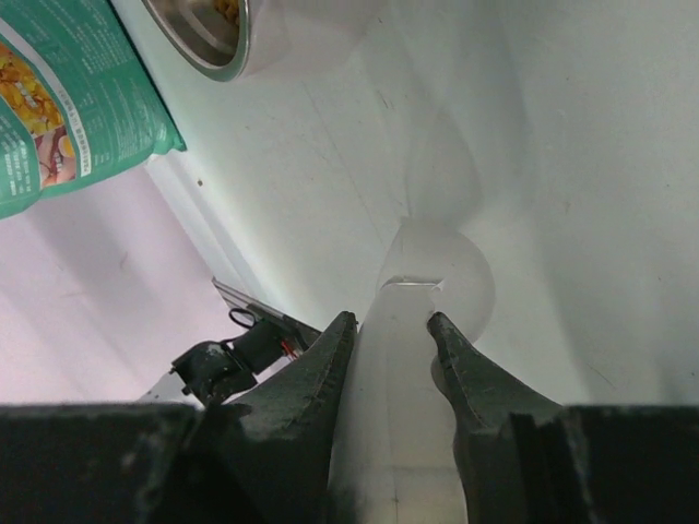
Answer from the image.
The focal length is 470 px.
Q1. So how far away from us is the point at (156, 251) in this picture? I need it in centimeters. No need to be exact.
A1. 93

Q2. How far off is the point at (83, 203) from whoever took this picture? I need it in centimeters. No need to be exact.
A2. 86

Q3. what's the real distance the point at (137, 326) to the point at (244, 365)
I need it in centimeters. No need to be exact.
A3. 35

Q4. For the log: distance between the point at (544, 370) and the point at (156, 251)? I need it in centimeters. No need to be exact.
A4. 83

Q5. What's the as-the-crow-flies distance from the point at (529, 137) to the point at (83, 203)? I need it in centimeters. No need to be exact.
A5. 87

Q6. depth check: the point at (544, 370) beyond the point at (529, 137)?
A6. yes

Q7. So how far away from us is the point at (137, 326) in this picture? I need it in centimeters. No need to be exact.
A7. 93

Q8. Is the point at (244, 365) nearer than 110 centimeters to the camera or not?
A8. yes

